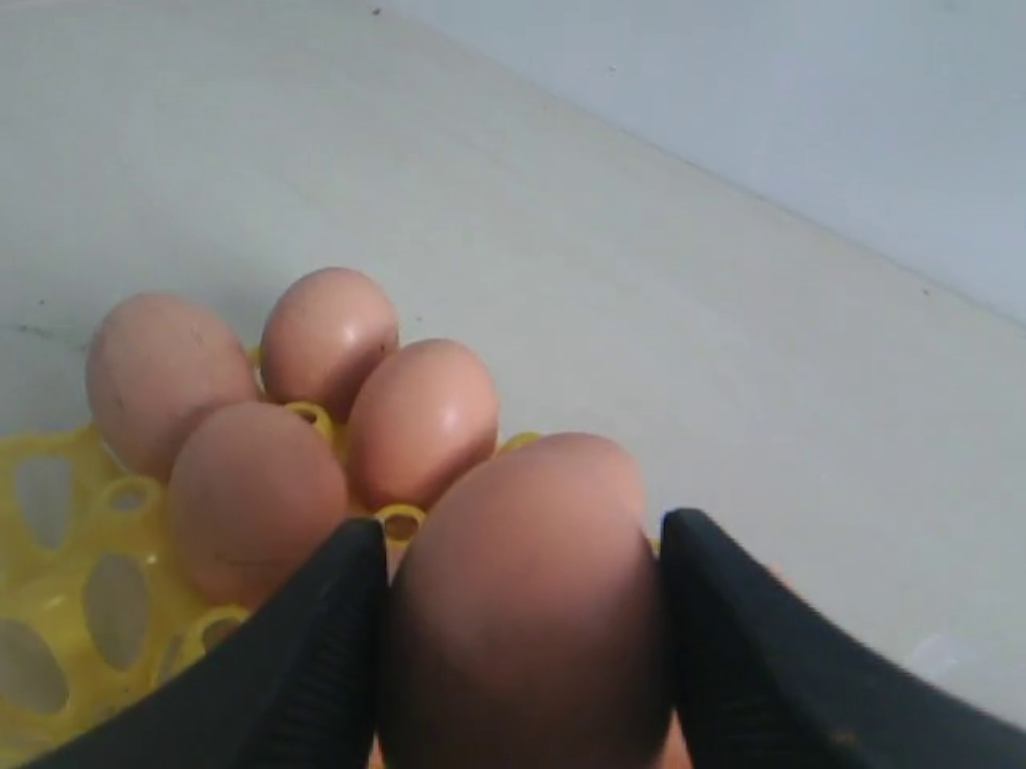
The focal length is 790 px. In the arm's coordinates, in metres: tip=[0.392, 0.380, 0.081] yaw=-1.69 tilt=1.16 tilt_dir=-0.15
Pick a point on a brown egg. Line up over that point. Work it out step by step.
Brown egg: at (521, 617)
Spot straight below the gripper: (521, 575)
Offset right in the image ~ -0.003 m
Offset up in the image ~ -0.016 m
Image right, in the arm's axes = (cos(yaw), sin(yaw)) = (cos(-1.69), sin(-1.69)) = (-0.119, -0.993)
Image up, in the arm's axes = (-sin(yaw), cos(yaw)) = (0.993, -0.119)
Move = offset right * image right + offset up * image up = -0.003 * (-0.119, -0.993) + (-0.016) * (0.993, -0.119) = (-0.016, 0.005) m
Target = tip + move = (0.392, 0.380) + (-0.016, 0.005) = (0.376, 0.385) m
Length of the move = sqrt((-0.016)**2 + 0.005**2) = 0.017 m
Already lined up (within 0.02 m)? 0.017 < 0.02, so yes
